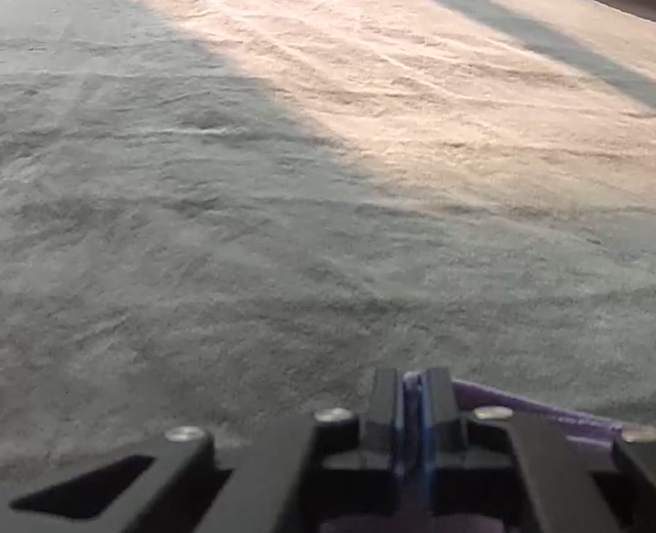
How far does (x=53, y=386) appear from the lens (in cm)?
17.3

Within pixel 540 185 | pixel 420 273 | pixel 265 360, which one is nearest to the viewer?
pixel 265 360

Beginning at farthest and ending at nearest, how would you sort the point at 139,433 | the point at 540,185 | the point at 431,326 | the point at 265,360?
the point at 540,185
the point at 431,326
the point at 265,360
the point at 139,433

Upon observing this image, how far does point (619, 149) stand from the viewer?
1.189 ft

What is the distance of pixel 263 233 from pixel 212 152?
0.215 ft

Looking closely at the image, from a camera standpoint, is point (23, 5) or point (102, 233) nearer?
point (102, 233)

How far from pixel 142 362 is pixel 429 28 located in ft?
1.26

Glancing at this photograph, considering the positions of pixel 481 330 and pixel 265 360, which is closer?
pixel 265 360

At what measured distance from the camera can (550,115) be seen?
1.257 feet

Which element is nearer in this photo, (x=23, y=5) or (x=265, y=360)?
(x=265, y=360)

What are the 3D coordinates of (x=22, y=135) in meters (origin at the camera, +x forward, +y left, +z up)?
(0.277, 0.135, 0.055)

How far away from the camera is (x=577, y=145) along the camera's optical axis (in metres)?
0.36

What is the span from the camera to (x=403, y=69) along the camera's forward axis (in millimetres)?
405

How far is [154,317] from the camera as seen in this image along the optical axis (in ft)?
0.66

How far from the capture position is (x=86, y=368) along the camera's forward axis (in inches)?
7.12

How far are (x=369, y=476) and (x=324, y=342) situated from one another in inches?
4.20

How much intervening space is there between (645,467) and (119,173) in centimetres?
23.1

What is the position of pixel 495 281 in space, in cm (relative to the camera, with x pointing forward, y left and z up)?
(24.1, -6.0, -0.6)

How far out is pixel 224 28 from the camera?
16.55 inches

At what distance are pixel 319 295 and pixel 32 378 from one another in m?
0.09

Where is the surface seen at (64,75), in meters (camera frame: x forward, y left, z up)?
(0.330, 0.140, 0.097)

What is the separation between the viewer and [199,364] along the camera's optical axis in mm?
189

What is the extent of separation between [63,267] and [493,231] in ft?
0.54
